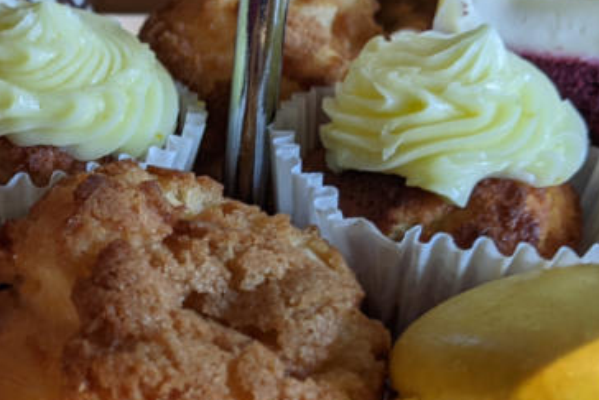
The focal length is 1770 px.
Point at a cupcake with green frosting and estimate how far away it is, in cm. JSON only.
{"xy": [446, 170], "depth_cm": 24.2}
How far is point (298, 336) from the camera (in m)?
0.210
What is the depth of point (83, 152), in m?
0.248
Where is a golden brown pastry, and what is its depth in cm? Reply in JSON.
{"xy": [171, 354], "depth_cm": 20.4}
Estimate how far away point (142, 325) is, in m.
0.206
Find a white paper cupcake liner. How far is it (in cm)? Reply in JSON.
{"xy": [435, 257], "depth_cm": 24.3}
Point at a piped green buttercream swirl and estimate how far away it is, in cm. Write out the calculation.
Location: (451, 114)
Endpoints: (326, 101), (586, 134)
Span in pixels = sqrt((586 - 326)**2 + (134 - 101)**2) = 262 px
Actual span ~ 3.6 cm
Distance = focal length * actual span / span in pixels = 1770 * 3.6 / 262 = 24.3 cm
